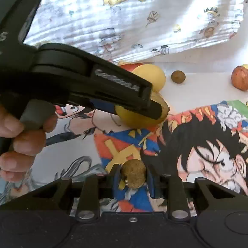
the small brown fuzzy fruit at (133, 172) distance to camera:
13 centimetres
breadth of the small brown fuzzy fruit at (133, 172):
2 centimetres
